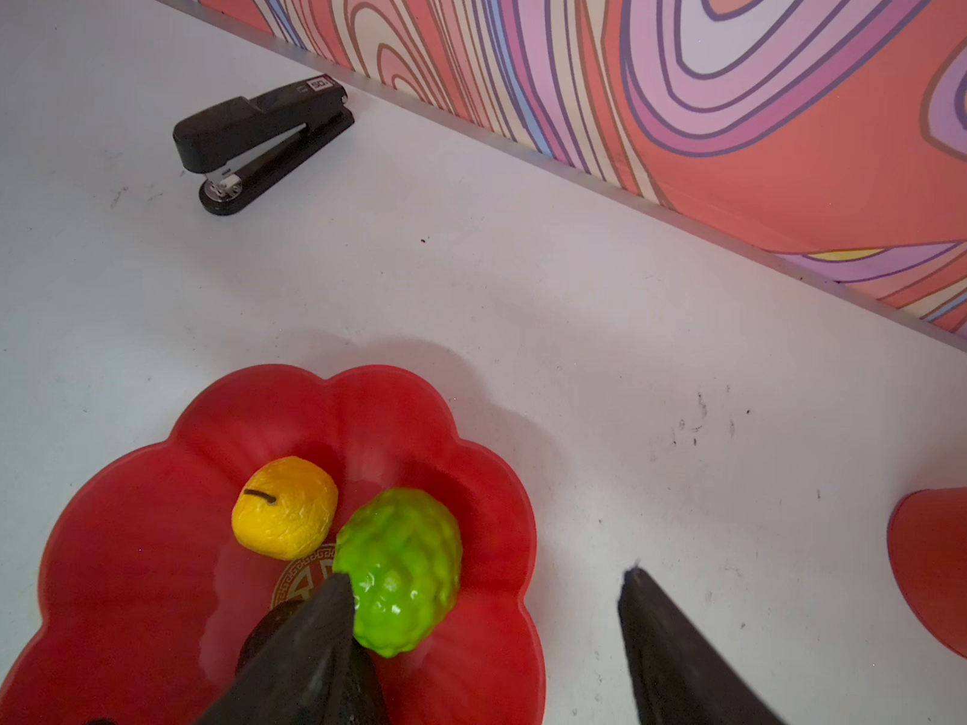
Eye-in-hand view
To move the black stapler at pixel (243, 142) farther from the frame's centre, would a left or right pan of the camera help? Right.
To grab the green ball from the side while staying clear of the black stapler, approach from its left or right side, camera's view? Right.
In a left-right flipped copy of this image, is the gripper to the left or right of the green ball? Left.
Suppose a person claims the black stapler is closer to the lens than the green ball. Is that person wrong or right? Wrong.
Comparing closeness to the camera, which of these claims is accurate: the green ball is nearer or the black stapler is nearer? The green ball is nearer.
